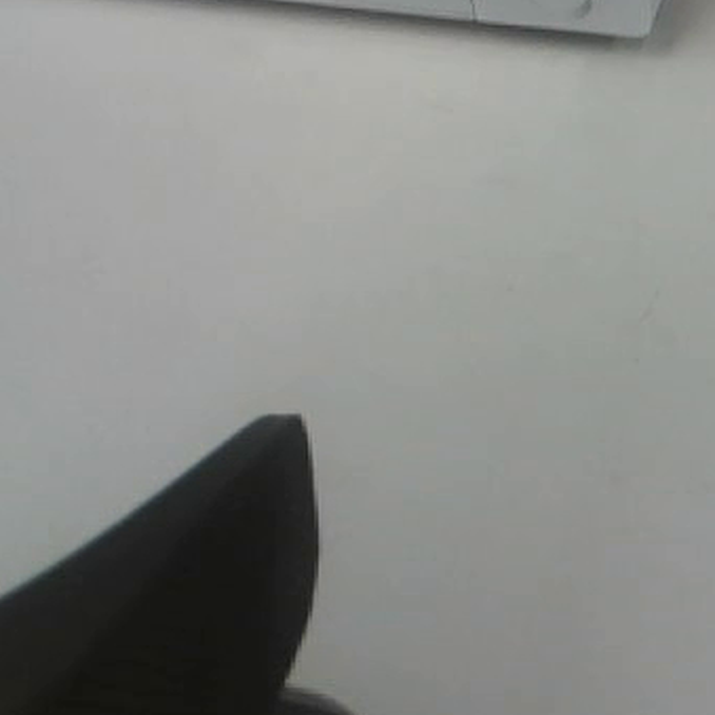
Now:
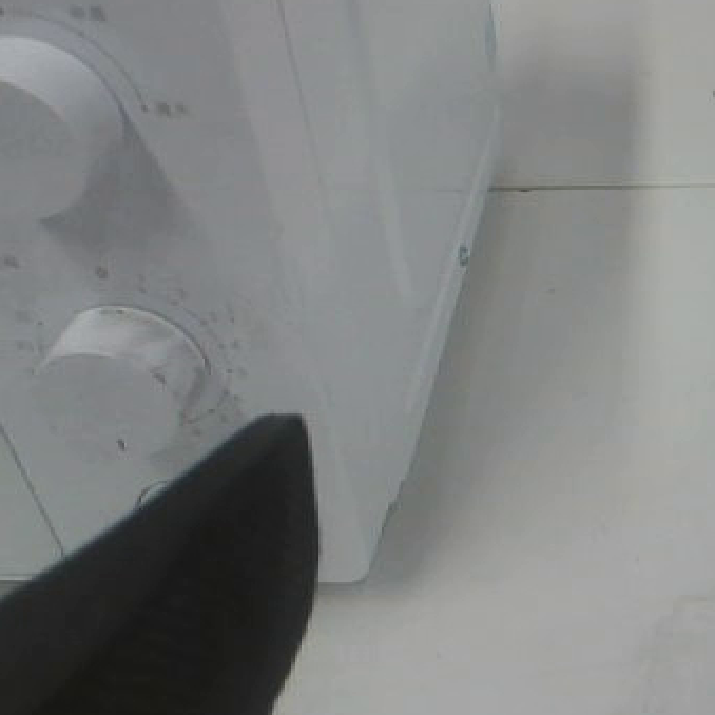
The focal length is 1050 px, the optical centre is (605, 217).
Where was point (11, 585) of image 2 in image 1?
[429, 21]
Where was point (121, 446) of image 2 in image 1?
out of view
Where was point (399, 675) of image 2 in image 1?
[664, 90]
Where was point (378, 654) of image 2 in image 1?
[651, 79]
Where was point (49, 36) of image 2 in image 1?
out of view
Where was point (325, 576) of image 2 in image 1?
[624, 29]
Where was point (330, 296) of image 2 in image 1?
out of view
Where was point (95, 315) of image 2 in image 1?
out of view
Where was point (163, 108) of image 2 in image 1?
out of view
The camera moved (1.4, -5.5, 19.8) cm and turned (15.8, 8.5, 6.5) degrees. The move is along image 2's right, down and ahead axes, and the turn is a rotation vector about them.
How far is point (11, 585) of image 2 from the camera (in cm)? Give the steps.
Match in image 1: (429, 21)
Lens distortion: too large to triangulate
Depth ≈ 34.5 cm
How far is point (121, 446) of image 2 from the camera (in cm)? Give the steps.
Match in image 1: out of view, so can't triangulate
Depth ≈ 27.2 cm
